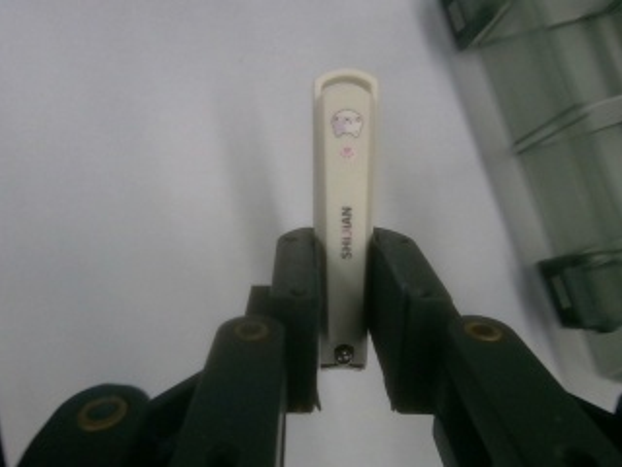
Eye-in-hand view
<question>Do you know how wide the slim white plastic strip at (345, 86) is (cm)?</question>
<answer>1.1 centimetres</answer>
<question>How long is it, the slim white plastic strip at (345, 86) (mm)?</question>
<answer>62 millimetres</answer>
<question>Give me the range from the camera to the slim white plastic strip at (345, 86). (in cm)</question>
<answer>7.8 centimetres</answer>
